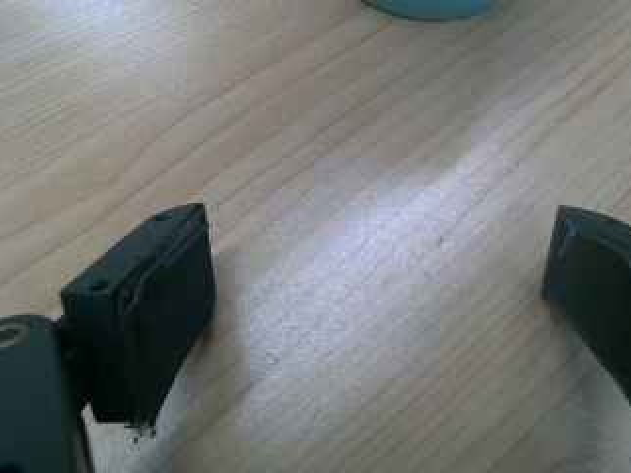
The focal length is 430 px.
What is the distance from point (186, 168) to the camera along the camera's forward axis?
120 mm

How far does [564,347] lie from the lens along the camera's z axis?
3.67 inches

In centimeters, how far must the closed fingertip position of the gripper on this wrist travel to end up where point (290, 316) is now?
3.1

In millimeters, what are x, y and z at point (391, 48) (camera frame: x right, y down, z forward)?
(25, -60, 135)

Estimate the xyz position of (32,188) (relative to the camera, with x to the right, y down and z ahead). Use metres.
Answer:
(-0.075, -0.013, 0.120)

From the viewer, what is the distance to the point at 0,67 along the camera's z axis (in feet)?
0.46

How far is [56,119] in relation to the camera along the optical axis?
0.426ft

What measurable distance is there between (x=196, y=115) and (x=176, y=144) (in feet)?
0.04

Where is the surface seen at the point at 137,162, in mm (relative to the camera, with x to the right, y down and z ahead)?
(-48, -20, 122)

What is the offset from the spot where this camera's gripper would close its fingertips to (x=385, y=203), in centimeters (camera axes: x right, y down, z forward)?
(0.4, -0.4, 0.5)

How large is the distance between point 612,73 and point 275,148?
0.11 meters

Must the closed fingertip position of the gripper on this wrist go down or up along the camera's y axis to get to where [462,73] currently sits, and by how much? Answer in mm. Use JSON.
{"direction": "up", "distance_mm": 46}

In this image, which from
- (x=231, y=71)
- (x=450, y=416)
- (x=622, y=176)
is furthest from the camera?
(x=231, y=71)

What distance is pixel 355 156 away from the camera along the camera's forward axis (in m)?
0.12

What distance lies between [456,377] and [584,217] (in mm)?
43

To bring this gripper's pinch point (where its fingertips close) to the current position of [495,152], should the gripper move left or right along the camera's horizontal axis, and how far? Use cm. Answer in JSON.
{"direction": "right", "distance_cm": 3.7}

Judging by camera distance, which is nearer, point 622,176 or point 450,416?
point 450,416

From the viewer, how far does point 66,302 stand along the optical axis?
64 mm

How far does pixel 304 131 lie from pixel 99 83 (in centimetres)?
6.5

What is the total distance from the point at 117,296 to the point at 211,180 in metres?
0.06

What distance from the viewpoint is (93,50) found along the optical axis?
0.14 m

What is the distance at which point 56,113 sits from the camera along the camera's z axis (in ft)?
0.43

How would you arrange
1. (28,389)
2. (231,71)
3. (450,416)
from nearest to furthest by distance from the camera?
1. (28,389)
2. (450,416)
3. (231,71)

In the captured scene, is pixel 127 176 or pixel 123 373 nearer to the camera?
pixel 123 373

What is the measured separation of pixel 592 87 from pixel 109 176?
0.14 meters

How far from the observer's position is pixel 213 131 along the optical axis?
0.409 feet

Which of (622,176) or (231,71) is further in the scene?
(231,71)
